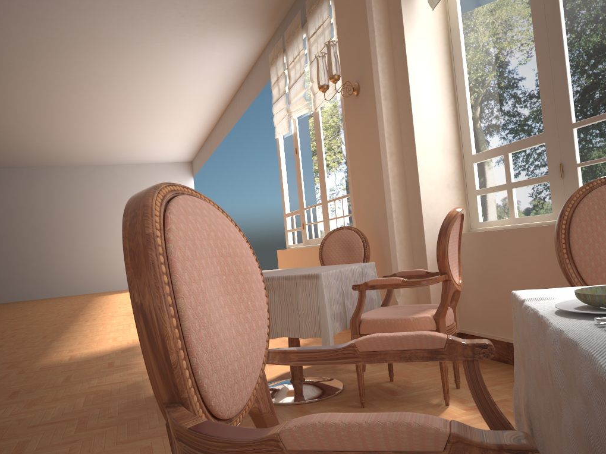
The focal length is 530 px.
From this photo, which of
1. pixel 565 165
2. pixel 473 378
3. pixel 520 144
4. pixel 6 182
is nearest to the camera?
pixel 473 378

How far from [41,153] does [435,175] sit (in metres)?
13.5

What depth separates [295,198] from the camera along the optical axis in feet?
23.7

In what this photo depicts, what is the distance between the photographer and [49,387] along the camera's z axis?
3.67m

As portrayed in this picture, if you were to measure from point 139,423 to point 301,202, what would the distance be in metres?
4.57

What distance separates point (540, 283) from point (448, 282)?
70cm

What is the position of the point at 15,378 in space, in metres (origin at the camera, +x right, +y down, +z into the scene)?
(-2.24, 1.18, 4.10)

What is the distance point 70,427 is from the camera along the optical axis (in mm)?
2681

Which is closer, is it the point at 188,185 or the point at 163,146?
the point at 163,146

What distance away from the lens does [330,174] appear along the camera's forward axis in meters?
5.95

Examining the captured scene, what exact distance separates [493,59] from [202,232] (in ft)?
9.82

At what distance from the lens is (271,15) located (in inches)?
285

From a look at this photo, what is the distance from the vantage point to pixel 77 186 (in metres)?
16.4

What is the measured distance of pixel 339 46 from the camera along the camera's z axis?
4210mm

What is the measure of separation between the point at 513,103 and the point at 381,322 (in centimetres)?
161

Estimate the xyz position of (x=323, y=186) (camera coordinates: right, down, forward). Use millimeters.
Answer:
(236, -475, 6157)

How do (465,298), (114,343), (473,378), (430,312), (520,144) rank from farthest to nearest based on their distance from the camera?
(114,343) → (465,298) → (520,144) → (430,312) → (473,378)

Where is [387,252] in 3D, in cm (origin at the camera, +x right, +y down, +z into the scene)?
(59, 18, 371)

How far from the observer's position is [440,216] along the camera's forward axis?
3.57 m

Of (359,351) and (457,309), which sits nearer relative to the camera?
(359,351)

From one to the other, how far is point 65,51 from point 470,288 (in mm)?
6985

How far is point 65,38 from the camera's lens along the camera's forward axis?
7334mm

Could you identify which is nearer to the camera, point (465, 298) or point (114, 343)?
point (465, 298)
